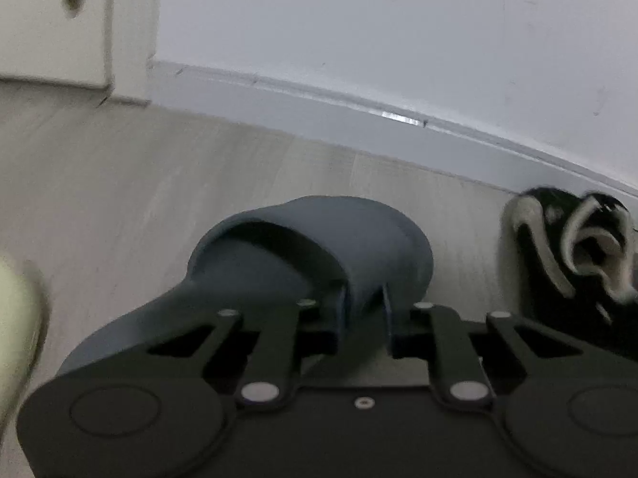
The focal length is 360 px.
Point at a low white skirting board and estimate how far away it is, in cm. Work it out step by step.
Location: (312, 114)
Endpoints: (399, 159), (411, 113)
Span in pixels = √((411 − 399)² + (159 − 113)²) = 48 px
Physical span ≈ 5.4 cm
Depth = focal length × physical span / span in pixels = 360 × 5.4 / 48 = 40.5 cm
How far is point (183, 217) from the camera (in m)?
0.27
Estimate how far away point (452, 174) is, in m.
0.39
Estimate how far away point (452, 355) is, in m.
0.07
